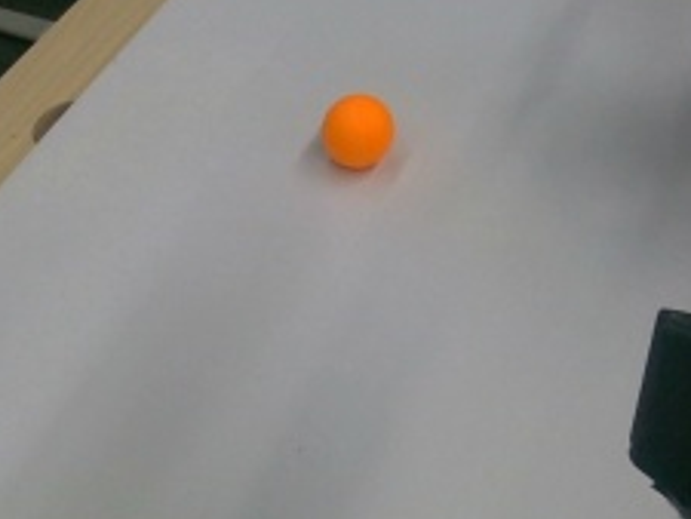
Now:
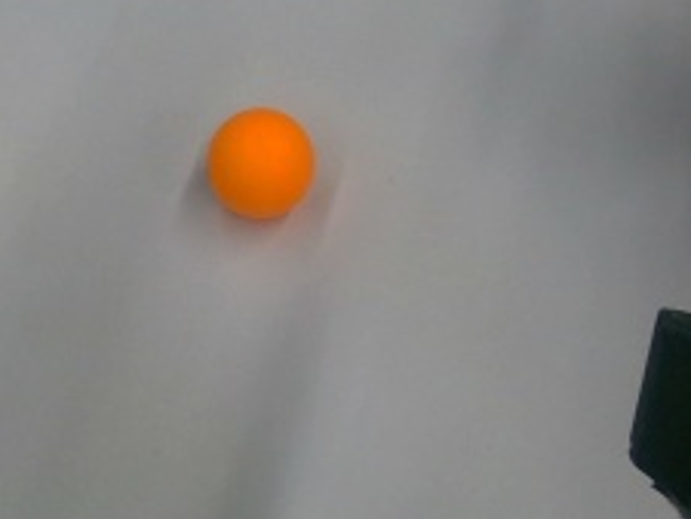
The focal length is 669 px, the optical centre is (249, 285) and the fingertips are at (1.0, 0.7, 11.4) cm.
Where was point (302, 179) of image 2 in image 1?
[384, 143]
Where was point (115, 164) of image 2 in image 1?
[259, 132]
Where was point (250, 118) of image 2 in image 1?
[356, 99]
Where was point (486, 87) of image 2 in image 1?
[522, 112]
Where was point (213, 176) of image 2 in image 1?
[326, 133]
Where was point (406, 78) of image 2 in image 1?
[468, 101]
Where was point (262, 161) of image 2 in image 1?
[359, 126]
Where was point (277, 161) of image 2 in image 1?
[369, 127]
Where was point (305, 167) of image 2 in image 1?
[387, 135]
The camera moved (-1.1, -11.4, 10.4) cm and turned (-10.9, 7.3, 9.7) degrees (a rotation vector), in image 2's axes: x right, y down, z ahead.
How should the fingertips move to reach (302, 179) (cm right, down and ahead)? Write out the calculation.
Match in image 1: (384, 143)
Lens distortion: small
Without the rotation = (384, 143) rotated by (10.9, -7.3, -9.7) degrees = (265, -8)
Disparity in y = -8 - 179 = -187 px
Pixels from centre = -8 - 285 = -293 px
Depth = (focal length · move down - pixels from centre · move ahead) / disparity = (669 · (-11.4) - (-293) · 10.4) / (-187) = (-7626.6 - (-3047.2)) / (-187) = -4579.4 / (-187) = 24.5 cm
Right of the camera = (x - centre x) · depth / focal length = (302 - 249) · 24.5 / 669 = 1.9 cm
Down from the camera = (y - centre y) · depth / focal length = (179 - 285) · 24.5 / 669 = -3.9 cm
Offset = (right, down, depth) - fingertips = (1.9, -3.9, 24.5) - (1.0, 0.7, 11.4) = (0.9, -4.6, 13.1) cm
Is that point where the fingertips would close? no
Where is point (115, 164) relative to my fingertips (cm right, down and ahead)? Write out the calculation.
Match in image 1: (259, 132)
Lens distortion: small
Without the rotation = (259, 132) rotated by (10.9, -7.3, -9.7) degrees = (132, -3)
Disparity in y = -3 - 164 = -167 px
Pixels from centre = -3 - 285 = -288 px
Depth = (focal length · move down - pixels from centre · move ahead) / disparity = (669 · (-11.4) - (-288) · 10.4) / (-167) = (-7626.6 - (-2995.2)) / (-167) = -4631.4 / (-167) = 27.7 cm
Right of the camera = (x - centre x) · depth / focal length = (115 - 249) · 27.7 / 669 = -5.5 cm
Down from the camera = (y - centre y) · depth / focal length = (164 - 285) · 27.7 / 669 = -5.0 cm
Offset = (right, down, depth) - fingertips = (-5.5, -5.0, 27.7) - (1.0, 0.7, 11.4) = (-6.5, -5.7, 16.3) cm
Is that point where the fingertips would close? no
